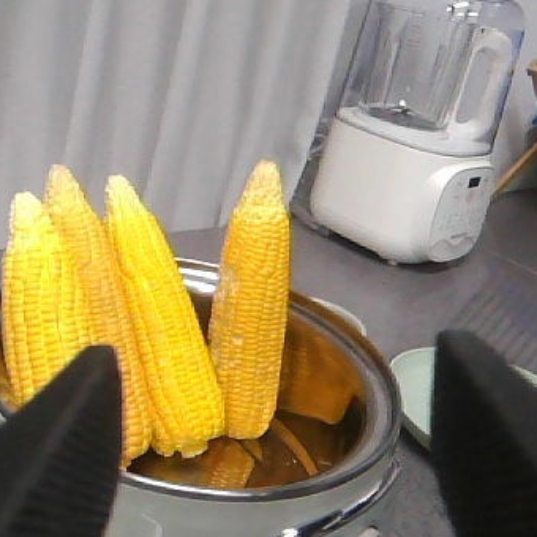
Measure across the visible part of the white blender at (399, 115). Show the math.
Actual span ≈ 21.0 cm
Edges: (341, 99), (492, 142)
Apparent span = √((492 − 341)² + (142 − 99)²) = 157 px
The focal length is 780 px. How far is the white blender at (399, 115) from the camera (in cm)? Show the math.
Distance = focal length × actual span / apparent span = 780 × 21.0 / 157 = 104.3 cm
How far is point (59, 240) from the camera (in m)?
0.428
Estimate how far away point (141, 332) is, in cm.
47.4
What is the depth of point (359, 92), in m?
1.069
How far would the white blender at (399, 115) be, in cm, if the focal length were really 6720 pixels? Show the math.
Distance = focal length × actual span / apparent span = 6720 × 21.0 / 157 = 898.9 cm
